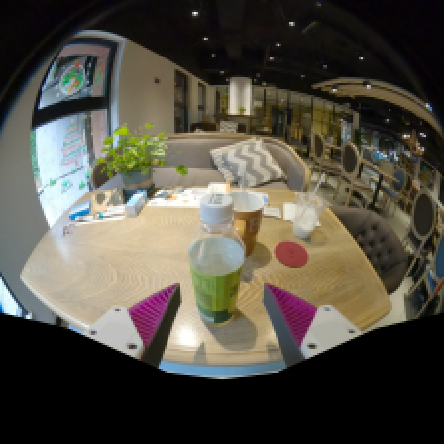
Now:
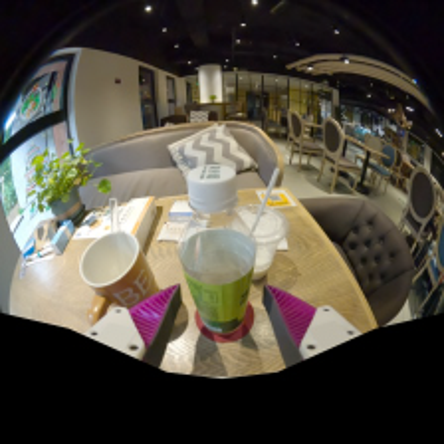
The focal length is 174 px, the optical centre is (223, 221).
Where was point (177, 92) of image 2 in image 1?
[207, 99]
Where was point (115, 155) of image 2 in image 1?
hidden
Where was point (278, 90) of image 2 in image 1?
[301, 108]
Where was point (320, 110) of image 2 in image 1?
[340, 131]
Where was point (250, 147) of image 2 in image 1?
[282, 162]
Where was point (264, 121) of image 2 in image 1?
[287, 138]
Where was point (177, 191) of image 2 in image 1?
hidden
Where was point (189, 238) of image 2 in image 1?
moved
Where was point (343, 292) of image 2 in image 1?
[355, 253]
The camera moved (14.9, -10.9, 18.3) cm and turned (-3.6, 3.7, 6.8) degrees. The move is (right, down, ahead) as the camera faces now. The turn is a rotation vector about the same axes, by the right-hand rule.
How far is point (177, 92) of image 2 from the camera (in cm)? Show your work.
Match in image 1: (207, 99)
Lens distortion: too large to triangulate
Estimated depth ≈ 451.1 cm
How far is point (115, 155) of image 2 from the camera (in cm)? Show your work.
Match in image 1: hidden, so can't triangulate
Estimated depth ≈ 123.6 cm
